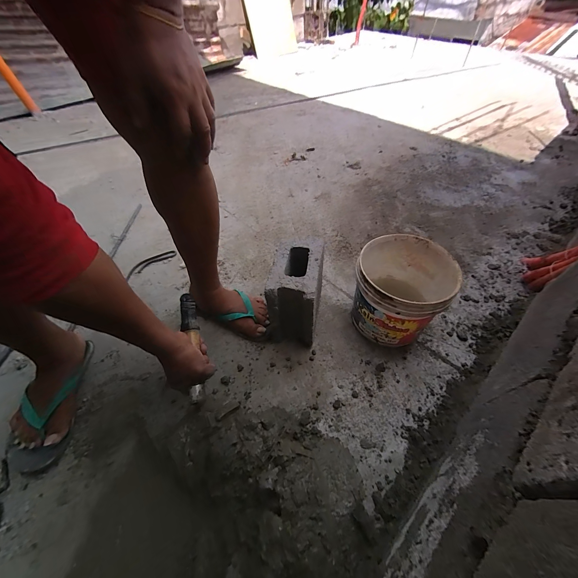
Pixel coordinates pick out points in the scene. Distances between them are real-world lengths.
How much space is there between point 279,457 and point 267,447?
1.15 inches

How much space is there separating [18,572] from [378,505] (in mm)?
563

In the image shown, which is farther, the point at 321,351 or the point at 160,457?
the point at 321,351

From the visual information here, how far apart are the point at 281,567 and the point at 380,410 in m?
0.292

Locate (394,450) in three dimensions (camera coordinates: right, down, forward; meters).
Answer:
(0.195, 0.297, 0.482)

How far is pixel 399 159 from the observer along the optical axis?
1251mm

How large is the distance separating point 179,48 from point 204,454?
1.924ft

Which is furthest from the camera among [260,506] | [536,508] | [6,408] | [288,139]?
[288,139]

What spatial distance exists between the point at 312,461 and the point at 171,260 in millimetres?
673

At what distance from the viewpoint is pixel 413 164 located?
1.227m

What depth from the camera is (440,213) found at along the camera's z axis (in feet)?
3.180

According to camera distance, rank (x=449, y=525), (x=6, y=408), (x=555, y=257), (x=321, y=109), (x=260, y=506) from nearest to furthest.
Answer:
(x=449, y=525)
(x=260, y=506)
(x=6, y=408)
(x=555, y=257)
(x=321, y=109)

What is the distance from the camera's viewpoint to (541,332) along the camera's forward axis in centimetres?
42.7

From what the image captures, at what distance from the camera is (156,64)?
30.4cm

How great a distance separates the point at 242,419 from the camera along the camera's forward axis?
1.607ft

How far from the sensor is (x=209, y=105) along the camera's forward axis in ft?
1.183

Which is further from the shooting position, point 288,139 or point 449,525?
point 288,139

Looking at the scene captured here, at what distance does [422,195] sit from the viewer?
1.045 m

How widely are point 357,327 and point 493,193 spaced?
0.891m

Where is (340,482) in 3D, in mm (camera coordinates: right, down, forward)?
(89, 336, 452)

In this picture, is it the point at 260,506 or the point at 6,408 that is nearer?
the point at 260,506

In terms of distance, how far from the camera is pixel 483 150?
129.5cm

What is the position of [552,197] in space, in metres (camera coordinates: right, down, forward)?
(1.031, -0.360, 1.024)
